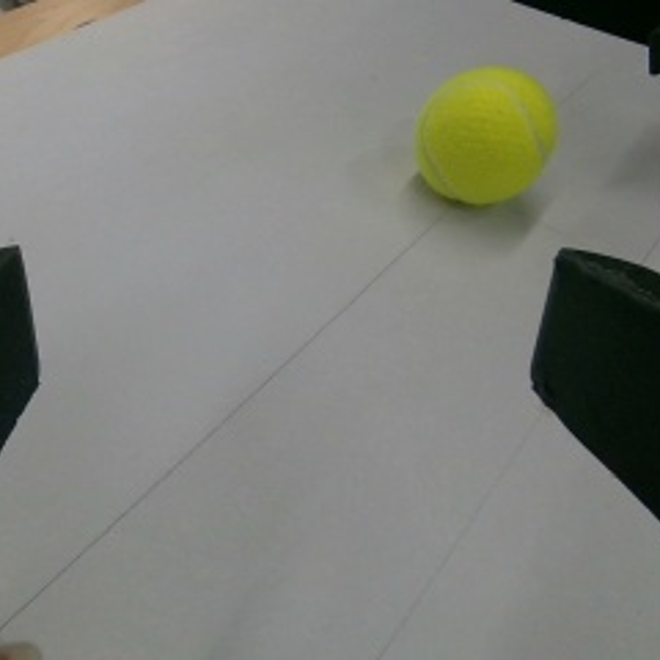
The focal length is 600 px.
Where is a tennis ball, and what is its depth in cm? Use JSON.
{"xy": [488, 127], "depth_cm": 27.6}
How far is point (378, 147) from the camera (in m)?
0.35
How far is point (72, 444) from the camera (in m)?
0.22
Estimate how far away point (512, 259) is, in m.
0.30
